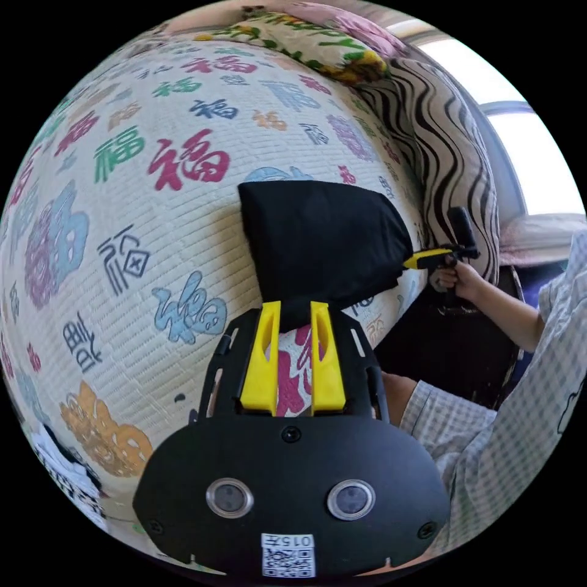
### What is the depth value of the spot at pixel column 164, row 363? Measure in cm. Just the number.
17.5

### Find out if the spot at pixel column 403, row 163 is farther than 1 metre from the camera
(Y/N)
N

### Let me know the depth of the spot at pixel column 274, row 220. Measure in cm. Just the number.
18.7

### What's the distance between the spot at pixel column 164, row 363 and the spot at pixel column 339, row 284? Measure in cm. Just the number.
27.1

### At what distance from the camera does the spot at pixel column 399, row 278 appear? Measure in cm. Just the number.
39.3

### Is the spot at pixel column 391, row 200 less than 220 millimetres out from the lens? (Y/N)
N

